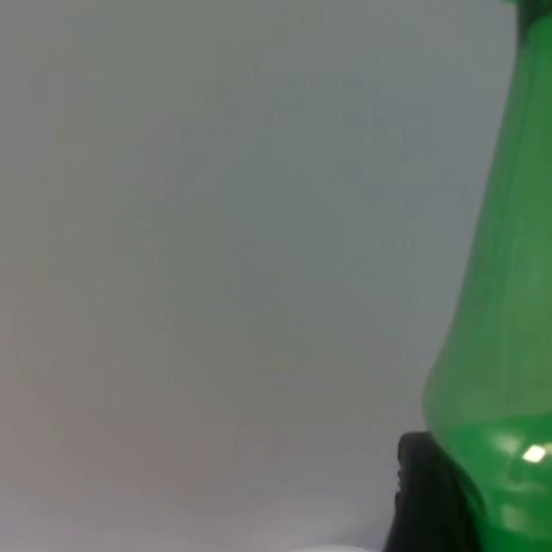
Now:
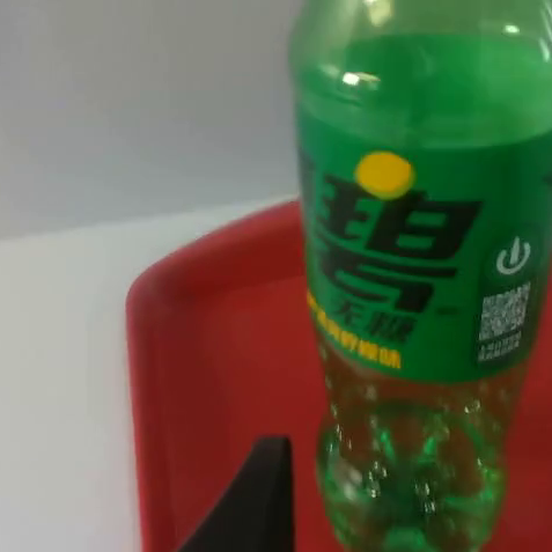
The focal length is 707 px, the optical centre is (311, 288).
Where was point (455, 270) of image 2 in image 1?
out of view
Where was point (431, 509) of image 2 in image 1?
out of view
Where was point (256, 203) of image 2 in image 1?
out of view
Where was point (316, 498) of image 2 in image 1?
out of view
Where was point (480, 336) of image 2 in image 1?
out of view
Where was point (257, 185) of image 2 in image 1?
out of view
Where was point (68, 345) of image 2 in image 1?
out of view
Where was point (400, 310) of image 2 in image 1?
out of view
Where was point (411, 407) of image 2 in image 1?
out of view
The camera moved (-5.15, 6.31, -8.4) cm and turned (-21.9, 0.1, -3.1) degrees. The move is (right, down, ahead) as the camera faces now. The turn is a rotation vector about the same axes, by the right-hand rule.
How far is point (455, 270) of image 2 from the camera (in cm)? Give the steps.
Same point in image 1: out of view, so can't triangulate
Estimated depth ≈ 14.5 cm
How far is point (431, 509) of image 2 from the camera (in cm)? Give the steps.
Same point in image 1: out of view, so can't triangulate
Estimated depth ≈ 21.6 cm
